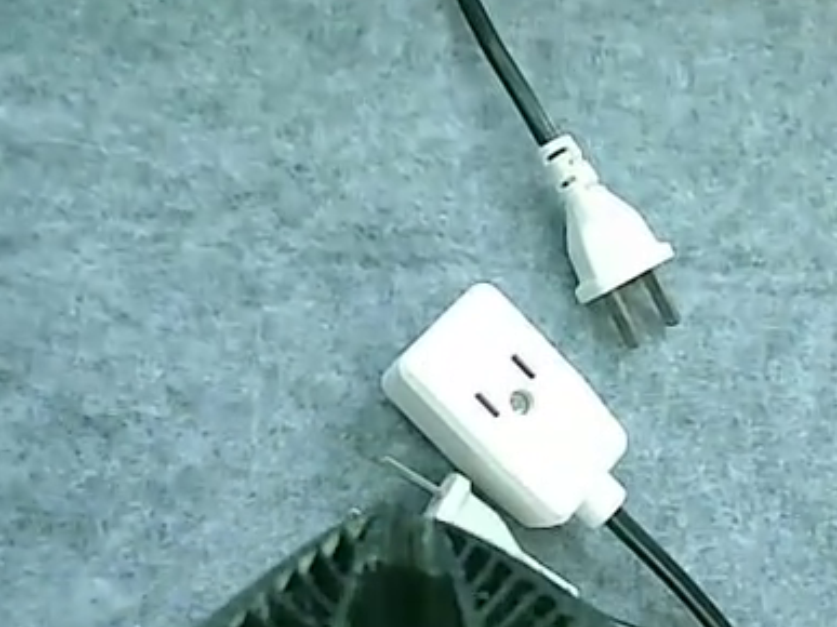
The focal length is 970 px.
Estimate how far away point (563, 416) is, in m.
0.209
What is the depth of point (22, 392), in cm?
19.7
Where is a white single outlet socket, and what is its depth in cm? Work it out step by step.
Pixel: (505, 401)
Edges: (428, 329), (611, 513)
Size in the image = √((611 − 428)² + (513 − 329)²) = 260 px
Actual size ≈ 5.6 cm
Depth = focal length × actual size ÷ size in the image = 970 × 5.6 ÷ 260 = 20.9 cm
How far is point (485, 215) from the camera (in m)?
0.239
